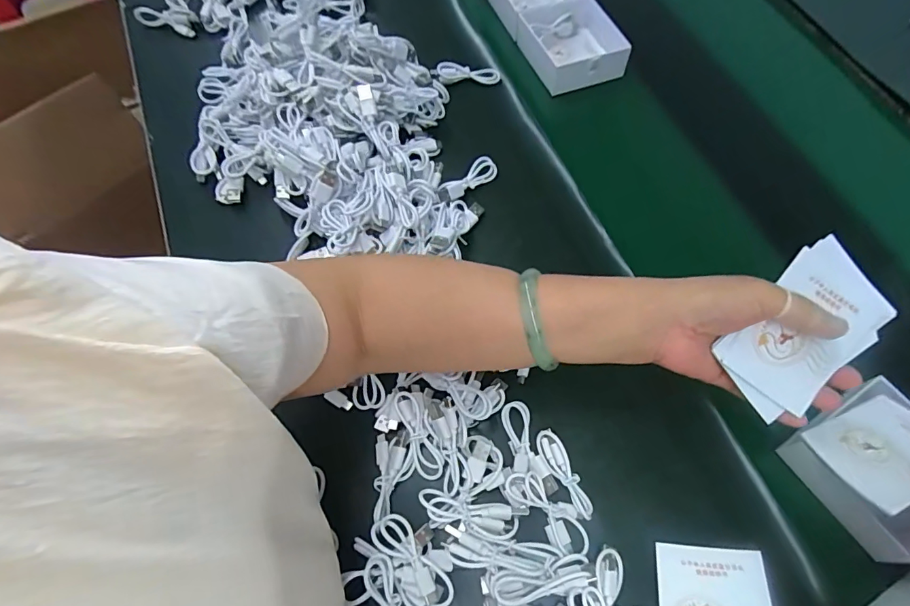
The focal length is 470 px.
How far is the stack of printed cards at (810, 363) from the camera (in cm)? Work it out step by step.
Endpoints: (863, 272), (743, 396)
Physical span ≈ 11.4 cm
Span in the image = sqrt((863 - 743)^2 + (396 - 272)^2) = 173 px
Depth = focal length * physical span / span in the image = 470 * 11.4 / 173 = 31.0 cm
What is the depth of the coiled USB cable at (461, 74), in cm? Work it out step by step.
Endpoints: (431, 74), (500, 74)
Physical span ≈ 7.7 cm
Span in the image = 500 - 431 = 69 px
Depth = focal length * physical span / span in the image = 470 * 7.7 / 69 = 52.4 cm
